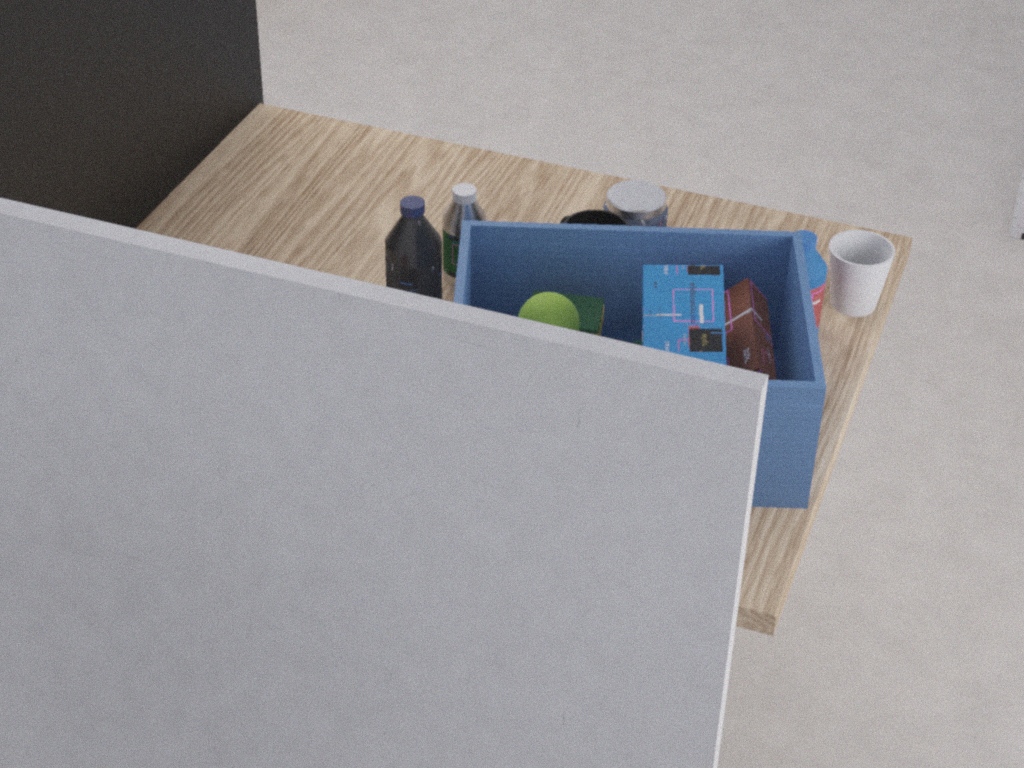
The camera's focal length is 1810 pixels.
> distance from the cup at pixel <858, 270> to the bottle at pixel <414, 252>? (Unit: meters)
0.55
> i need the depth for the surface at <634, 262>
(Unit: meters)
2.16
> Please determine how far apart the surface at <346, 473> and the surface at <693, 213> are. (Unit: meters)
1.09
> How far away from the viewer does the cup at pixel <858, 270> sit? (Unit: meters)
2.24
